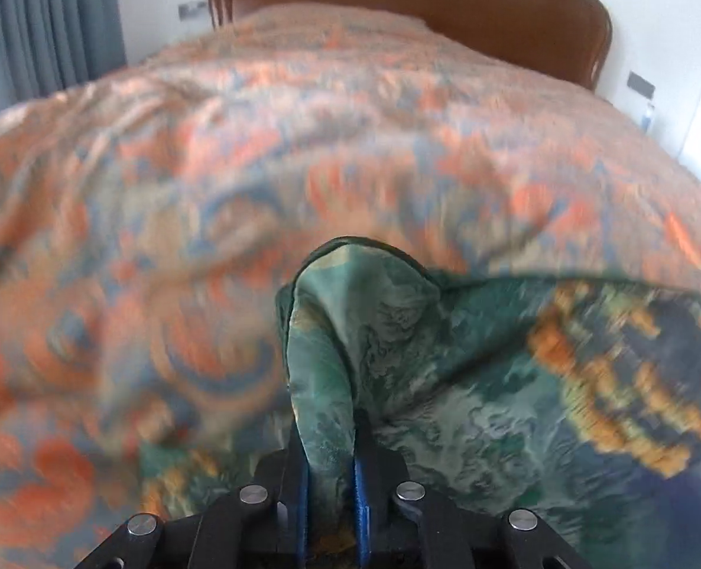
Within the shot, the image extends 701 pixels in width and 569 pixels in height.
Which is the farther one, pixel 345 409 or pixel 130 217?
pixel 130 217

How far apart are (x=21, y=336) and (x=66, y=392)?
60 millimetres

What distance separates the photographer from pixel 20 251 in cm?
19.2

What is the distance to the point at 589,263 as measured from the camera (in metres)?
0.235

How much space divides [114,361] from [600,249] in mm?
339

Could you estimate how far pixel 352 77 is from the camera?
561 millimetres

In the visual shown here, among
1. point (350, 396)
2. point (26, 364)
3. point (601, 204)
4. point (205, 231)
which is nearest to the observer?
point (350, 396)

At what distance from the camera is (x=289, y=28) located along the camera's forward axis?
95.7 cm

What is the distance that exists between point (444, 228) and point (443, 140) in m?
0.160

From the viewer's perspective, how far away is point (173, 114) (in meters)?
0.383

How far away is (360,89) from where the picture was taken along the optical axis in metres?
0.518

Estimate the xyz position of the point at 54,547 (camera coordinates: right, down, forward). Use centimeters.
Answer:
(-11.1, 9.5, 7.5)

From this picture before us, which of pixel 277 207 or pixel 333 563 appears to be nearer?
pixel 333 563

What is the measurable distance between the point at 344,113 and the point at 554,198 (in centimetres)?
22.3

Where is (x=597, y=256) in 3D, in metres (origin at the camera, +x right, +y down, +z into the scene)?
(0.196, -0.029, 0.243)

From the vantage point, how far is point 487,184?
28.2cm

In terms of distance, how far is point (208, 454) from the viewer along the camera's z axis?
116mm

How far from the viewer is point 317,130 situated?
310 mm

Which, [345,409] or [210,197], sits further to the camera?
[210,197]

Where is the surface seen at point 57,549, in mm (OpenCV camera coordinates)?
(-110, 95, 75)

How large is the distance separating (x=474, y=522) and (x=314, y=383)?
0.178ft

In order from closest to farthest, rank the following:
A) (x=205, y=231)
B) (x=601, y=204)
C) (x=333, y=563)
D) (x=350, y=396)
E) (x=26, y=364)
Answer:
(x=333, y=563)
(x=350, y=396)
(x=26, y=364)
(x=205, y=231)
(x=601, y=204)

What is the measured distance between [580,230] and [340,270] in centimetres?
25.1
